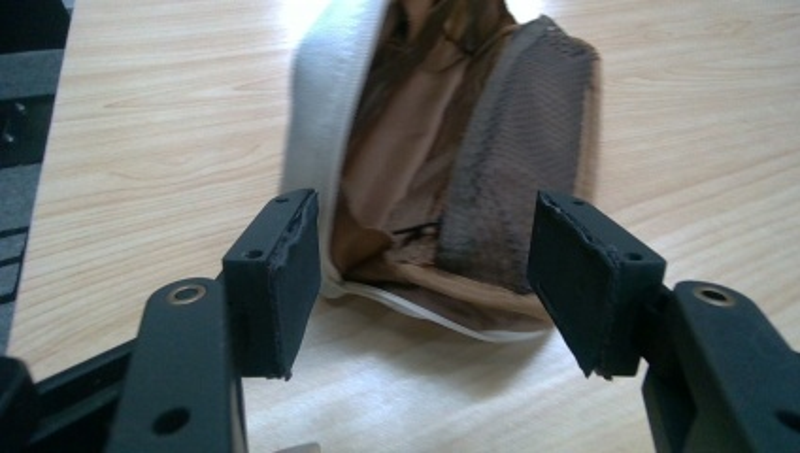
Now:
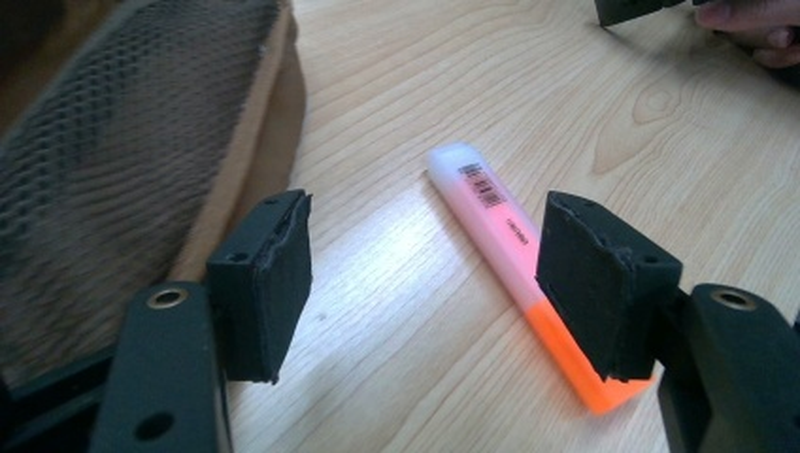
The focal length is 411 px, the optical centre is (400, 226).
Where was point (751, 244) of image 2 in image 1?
out of view
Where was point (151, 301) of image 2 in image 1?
on the gripper
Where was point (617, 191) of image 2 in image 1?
out of view
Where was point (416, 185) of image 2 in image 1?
out of view
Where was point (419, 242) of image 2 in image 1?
out of view
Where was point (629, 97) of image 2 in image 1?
out of view
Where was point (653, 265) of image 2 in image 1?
on the gripper
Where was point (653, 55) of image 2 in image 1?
out of view
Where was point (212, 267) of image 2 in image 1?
on the gripper
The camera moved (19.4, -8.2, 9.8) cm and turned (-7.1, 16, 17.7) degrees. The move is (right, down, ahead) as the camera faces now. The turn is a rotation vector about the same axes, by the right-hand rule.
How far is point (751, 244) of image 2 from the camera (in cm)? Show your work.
Match in image 1: out of view, so can't triangulate
Depth ≈ 19.4 cm
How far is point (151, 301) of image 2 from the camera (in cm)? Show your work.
Match in image 1: it moves with the camera, so can't triangulate
Depth ≈ 7.1 cm
